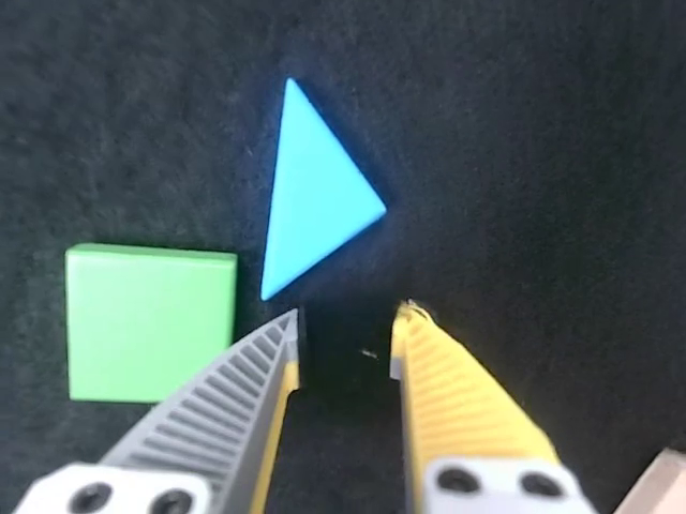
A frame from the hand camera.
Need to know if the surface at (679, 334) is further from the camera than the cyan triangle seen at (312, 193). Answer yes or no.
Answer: yes
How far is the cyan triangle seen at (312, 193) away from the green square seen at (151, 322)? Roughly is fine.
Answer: Roughly 5 cm in a straight line.
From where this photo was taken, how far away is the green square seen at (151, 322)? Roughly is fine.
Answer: Depth: 11 cm.
